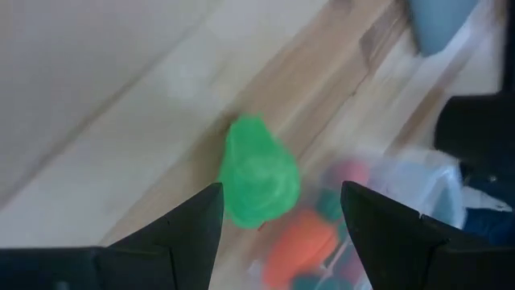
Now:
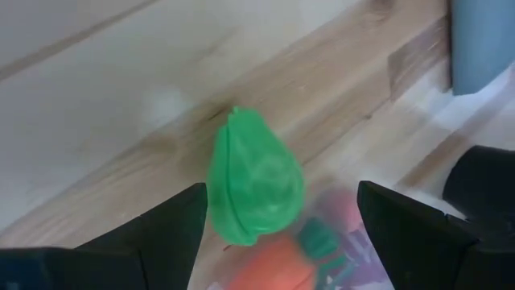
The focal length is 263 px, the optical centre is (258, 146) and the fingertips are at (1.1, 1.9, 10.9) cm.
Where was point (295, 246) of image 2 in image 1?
[315, 214]
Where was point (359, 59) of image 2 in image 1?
[335, 48]
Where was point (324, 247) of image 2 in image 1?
[339, 210]
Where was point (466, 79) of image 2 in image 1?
[430, 42]
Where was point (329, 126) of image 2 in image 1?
[322, 110]
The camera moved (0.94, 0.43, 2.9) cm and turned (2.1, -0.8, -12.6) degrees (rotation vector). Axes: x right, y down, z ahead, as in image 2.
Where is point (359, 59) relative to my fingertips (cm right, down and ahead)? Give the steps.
In image 1: (335, 48)
Lens distortion: small
Without the rotation = (335, 48) rotated by (-2.1, 0.8, 12.6) degrees = (356, 78)
Disparity in y = 78 − 59 = 19 px
Pixels from centre = 78 − 146 = -68 px
Depth = (focal length × move down − pixels from centre × move ahead) ÷ disparity = (263 × 0.43 − (-68) × 2.9) ÷ 19 = (113.09 − (-197.2)) ÷ 19 = 310.29 ÷ 19 = 16.3 cm
Right of the camera = (x − centre x) × depth ÷ focal length = (359 − 258) × 16.3 ÷ 263 = 6.3 cm
Down from the camera = (y − centre y) × depth ÷ focal length = (59 − 146) × 16.3 ÷ 263 = -5.4 cm
From the fingertips = (right, down, depth) − fingertips = (6.3, -5.4, 16.3) − (1.1, 1.9, 10.9) = (5.2, -7.3, 5.4) cm
Is that point where the fingertips would close? no
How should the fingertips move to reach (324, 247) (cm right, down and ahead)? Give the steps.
In image 1: (339, 210)
Lens distortion: small
Without the rotation = (339, 210) rotated by (-2.1, 0.8, 12.6) degrees = (327, 237)
Disparity in y = 237 − 247 = -10 px
Pixels from centre = 237 − 146 = 91 px
Depth = (focal length × move down − pixels from centre × move ahead) ÷ disparity = (263 × 0.43 − 91 × 2.9) ÷ (-10) = (113.09 − 263.9) ÷ (-10) = -150.81 ÷ (-10) = 15.1 cm
Right of the camera = (x − centre x) × depth ÷ focal length = (324 − 258) × 15.1 ÷ 263 = 3.8 cm
Down from the camera = (y − centre y) × depth ÷ focal length = (247 − 146) × 15.1 ÷ 263 = 5.8 cm
From the fingertips = (right, down, depth) − fingertips = (3.8, 5.8, 15.1) − (1.1, 1.9, 10.9) = (2.7, 3.9, 4.2) cm
Is that point where the fingertips would close? no
